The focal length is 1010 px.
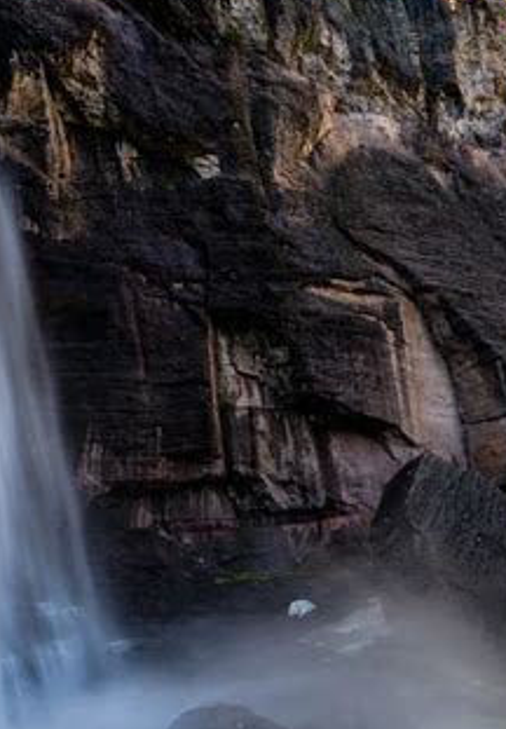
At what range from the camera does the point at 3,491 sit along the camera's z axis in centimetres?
4071

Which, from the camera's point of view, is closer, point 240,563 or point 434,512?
point 434,512

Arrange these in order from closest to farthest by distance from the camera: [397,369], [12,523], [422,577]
1. [422,577]
2. [12,523]
3. [397,369]

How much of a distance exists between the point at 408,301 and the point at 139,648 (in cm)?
2211

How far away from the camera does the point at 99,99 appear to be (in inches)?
1823

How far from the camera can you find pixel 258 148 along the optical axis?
51.1m

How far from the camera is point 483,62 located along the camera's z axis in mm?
63783

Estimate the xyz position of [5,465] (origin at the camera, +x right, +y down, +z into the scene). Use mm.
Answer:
(-10145, 4081, 40931)

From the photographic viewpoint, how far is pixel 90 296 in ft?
143

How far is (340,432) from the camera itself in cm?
4747

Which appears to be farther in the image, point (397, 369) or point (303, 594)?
point (397, 369)

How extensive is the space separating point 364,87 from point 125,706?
119 feet

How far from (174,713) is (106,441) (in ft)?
41.2

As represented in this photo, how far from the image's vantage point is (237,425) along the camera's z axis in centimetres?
4553

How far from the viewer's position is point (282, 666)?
3585 cm

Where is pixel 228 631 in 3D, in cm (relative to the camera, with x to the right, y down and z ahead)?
(-95, 1085, 4041)

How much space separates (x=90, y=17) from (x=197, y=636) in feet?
88.2

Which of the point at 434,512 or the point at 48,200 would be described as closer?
the point at 434,512

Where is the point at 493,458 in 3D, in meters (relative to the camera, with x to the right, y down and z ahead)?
(11.59, 4.66, 50.48)

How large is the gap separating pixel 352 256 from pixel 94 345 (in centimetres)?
1405

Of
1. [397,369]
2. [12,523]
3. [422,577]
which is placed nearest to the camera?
[422,577]

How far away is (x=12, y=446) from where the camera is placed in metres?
41.2

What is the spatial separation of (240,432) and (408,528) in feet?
39.7
